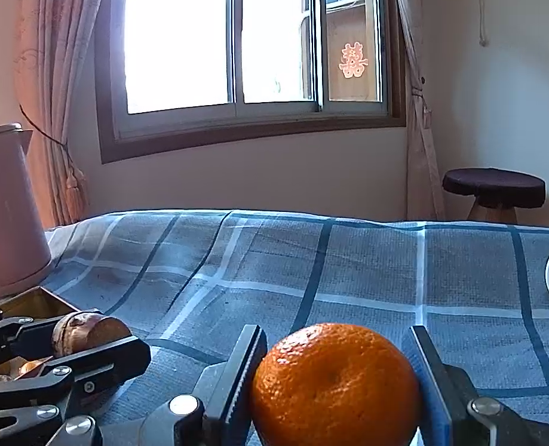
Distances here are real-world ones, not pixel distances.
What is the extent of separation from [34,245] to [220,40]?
1.284 m

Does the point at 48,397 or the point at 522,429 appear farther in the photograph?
the point at 48,397

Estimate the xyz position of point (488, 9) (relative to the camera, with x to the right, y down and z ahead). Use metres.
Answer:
(1.319, -1.429, 1.790)

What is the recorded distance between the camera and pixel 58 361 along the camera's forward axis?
0.403 feet

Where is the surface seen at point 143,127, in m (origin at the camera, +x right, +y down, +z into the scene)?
(-0.496, -0.353, 1.274)

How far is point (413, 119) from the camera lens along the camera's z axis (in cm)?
217.8

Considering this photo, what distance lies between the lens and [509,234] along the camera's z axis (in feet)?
1.053

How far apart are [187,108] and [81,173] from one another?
0.524 meters

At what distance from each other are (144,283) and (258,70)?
1.440 meters

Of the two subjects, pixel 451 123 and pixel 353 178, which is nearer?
pixel 353 178

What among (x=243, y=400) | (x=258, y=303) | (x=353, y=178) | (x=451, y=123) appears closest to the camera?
(x=243, y=400)

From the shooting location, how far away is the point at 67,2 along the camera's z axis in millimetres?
842

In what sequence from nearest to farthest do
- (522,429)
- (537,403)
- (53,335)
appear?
(522,429), (53,335), (537,403)

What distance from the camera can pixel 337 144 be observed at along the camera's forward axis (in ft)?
6.109

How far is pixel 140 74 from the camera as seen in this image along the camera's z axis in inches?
49.53

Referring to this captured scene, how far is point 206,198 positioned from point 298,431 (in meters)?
1.402

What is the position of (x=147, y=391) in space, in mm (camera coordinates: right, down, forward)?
(-96, 119, 235)

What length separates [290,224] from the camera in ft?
1.354

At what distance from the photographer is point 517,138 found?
190.5cm

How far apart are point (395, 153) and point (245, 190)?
1.125m

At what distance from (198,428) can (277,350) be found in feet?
0.106

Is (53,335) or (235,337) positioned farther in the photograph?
(235,337)

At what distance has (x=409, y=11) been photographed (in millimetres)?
1872
